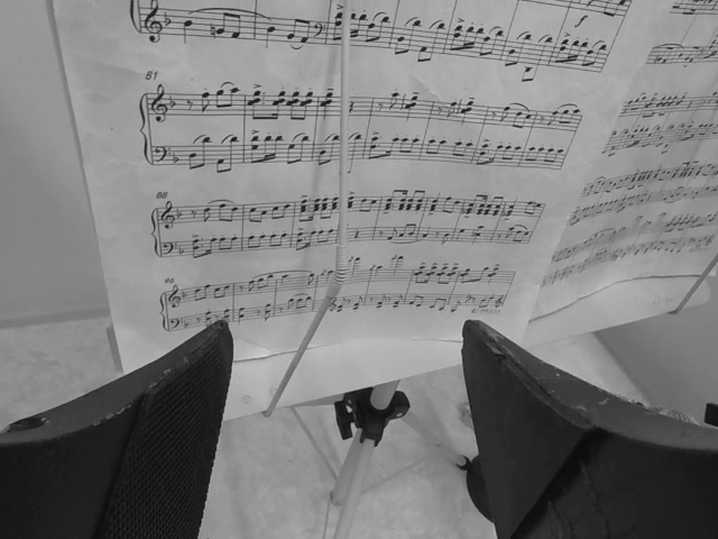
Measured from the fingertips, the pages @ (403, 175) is 3.3 inches away.
